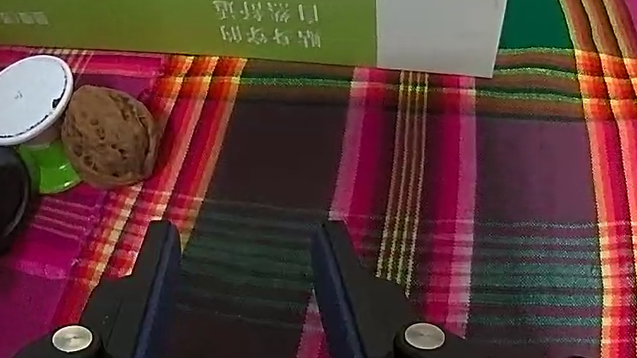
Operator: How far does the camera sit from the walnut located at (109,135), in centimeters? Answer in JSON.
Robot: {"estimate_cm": 13.8}
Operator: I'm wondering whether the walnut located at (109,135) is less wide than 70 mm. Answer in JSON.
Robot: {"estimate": true}
